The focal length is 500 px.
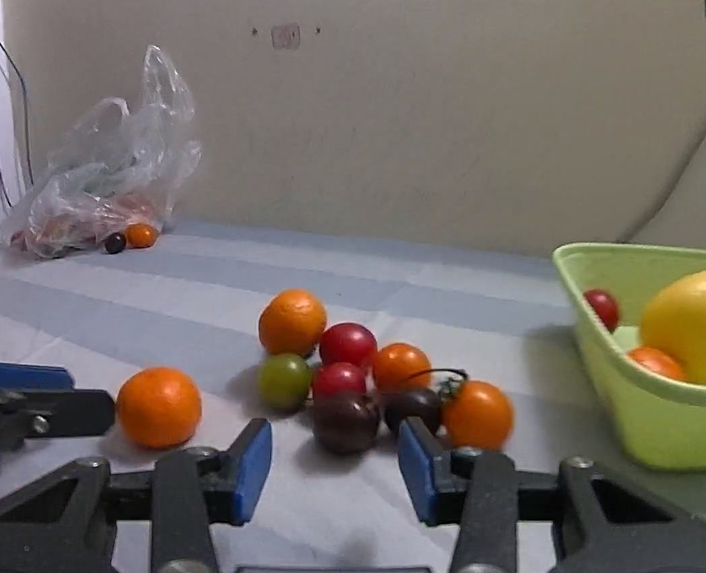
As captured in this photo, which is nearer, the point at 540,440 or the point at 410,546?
the point at 410,546

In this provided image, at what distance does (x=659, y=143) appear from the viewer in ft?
1.223

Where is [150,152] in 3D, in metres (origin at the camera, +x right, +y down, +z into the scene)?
(-0.232, -0.158, 0.534)

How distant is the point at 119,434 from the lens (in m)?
0.219

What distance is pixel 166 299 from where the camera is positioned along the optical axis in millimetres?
372

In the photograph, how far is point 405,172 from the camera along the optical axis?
0.484 meters

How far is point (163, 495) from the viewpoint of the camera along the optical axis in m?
0.073

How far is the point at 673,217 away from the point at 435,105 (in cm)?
24.5

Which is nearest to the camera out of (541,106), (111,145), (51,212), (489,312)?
(489,312)

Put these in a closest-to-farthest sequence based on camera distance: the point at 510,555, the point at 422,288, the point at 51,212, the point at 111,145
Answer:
the point at 510,555 < the point at 422,288 < the point at 51,212 < the point at 111,145

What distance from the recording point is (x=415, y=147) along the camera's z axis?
1.545 feet

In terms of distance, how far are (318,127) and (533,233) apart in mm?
240

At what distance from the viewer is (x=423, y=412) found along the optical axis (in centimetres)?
20.2

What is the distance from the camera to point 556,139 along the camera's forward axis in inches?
16.26

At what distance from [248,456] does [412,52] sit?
42.6cm

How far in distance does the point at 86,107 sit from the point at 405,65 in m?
0.470

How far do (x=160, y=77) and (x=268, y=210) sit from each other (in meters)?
0.214

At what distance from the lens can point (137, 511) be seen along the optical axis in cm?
8.1

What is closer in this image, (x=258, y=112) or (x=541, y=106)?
(x=541, y=106)

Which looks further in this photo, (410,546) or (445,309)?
(445,309)

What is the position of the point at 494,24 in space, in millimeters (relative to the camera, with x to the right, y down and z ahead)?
(127, -235, 395)

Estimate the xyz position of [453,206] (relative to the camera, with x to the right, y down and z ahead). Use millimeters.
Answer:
(97, -78, 478)

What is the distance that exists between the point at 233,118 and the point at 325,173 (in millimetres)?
129
